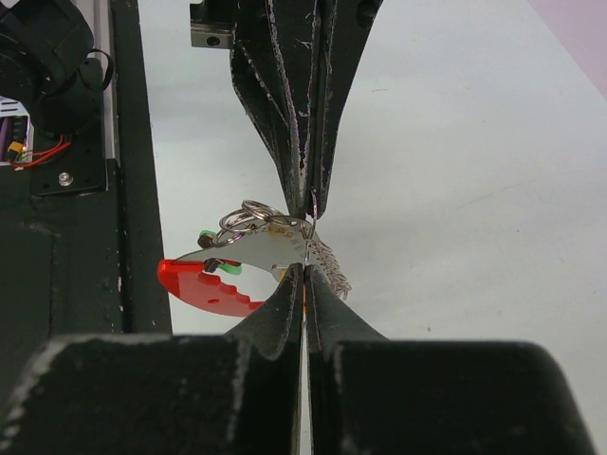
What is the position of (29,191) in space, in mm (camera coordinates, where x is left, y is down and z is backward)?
(290, -41, -382)

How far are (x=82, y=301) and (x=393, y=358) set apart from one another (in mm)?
381

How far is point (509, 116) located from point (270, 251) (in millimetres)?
511

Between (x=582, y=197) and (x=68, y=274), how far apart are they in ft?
2.029

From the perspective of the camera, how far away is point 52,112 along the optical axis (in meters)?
0.375

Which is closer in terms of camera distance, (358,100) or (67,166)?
(67,166)

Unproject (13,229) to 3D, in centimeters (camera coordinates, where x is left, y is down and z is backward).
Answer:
(29.1, 0.0, -36.2)

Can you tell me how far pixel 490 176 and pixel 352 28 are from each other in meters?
0.410

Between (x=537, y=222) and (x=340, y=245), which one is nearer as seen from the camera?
(x=340, y=245)

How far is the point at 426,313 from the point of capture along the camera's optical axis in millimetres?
390

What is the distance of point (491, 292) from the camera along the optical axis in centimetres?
41.2

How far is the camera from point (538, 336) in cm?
39.7

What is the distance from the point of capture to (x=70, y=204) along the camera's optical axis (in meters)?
0.383

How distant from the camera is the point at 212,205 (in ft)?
1.350

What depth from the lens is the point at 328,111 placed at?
150 mm

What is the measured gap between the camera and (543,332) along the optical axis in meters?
0.400

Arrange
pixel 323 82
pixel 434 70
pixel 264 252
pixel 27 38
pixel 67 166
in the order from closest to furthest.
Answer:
pixel 323 82 → pixel 264 252 → pixel 27 38 → pixel 67 166 → pixel 434 70
